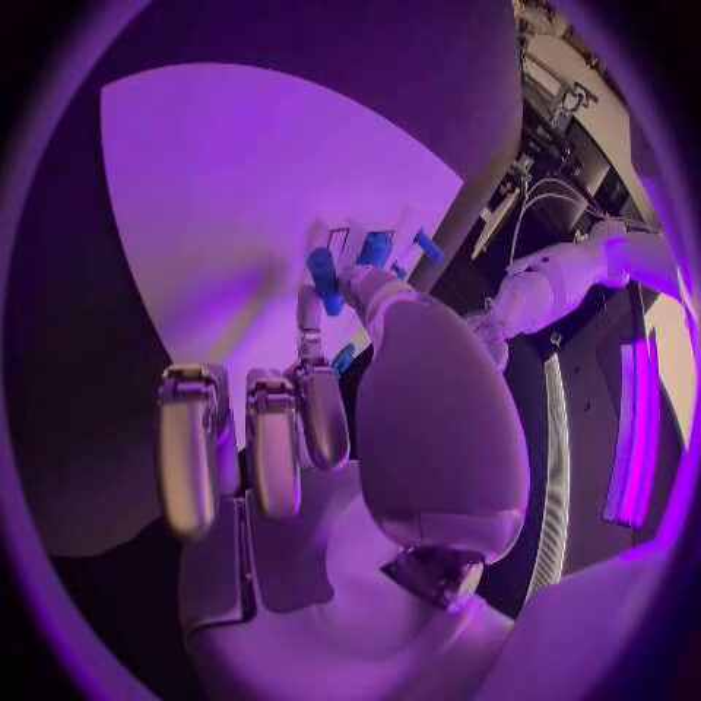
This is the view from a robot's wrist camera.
> From where this photo was taken, how far away is the spot at <267, 177> (cm)? A rough figure will do.
8
> What's the length of the vector from the spot at <482, 181> to the spot at <324, 146> (cm)? A rough figure will do.
43
> If I'm looking through this camera, how far away is the spot at <276, 336> (cm)? A rough figure will do.
17
> Checking: how far is the spot at <427, 143> from my camera right now (cm)? A rough figure will do.
13
> Report the depth value at the spot at <482, 181>. Report lengths in cm. A rough figure will do.
30
